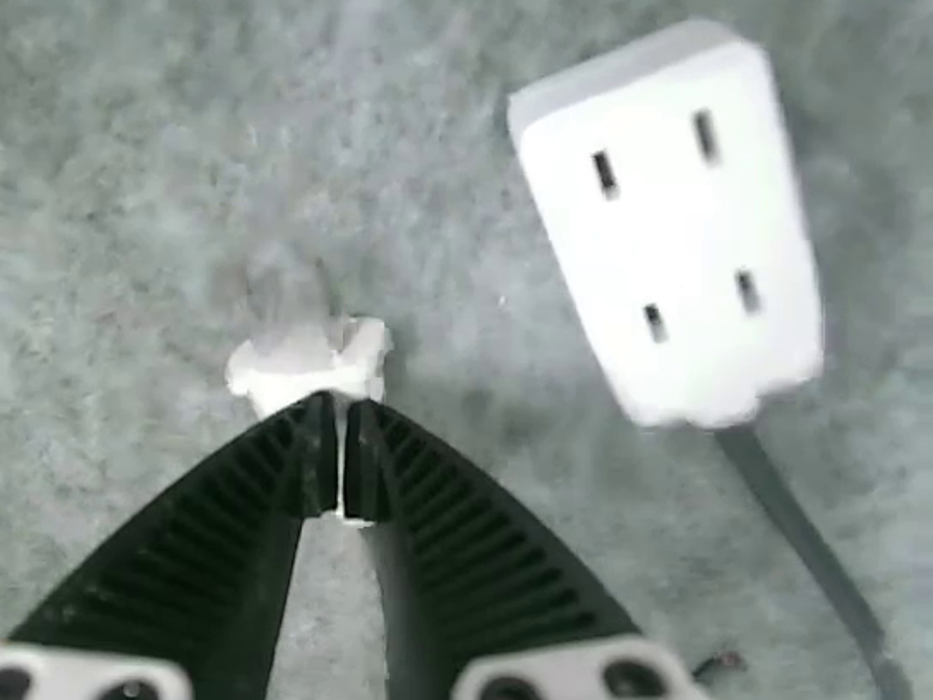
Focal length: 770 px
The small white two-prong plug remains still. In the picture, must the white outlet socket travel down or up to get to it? down
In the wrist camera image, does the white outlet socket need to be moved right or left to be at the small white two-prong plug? left
